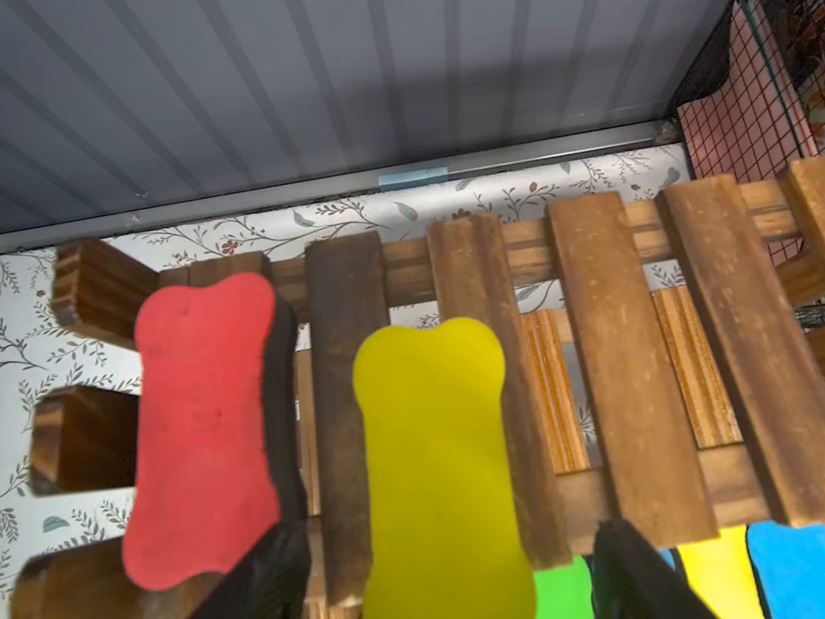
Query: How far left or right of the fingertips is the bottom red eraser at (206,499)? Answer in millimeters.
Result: For the bottom red eraser at (206,499): 55 mm left.
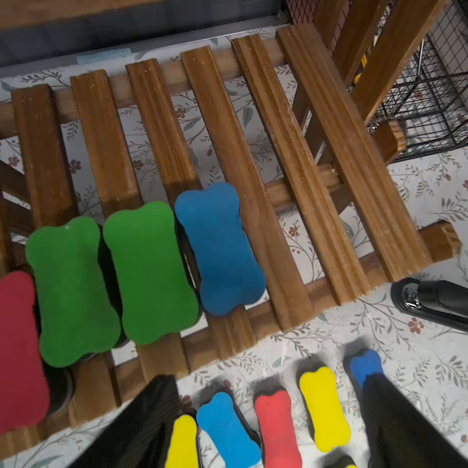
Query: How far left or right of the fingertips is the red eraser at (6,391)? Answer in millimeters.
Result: For the red eraser at (6,391): 123 mm left.
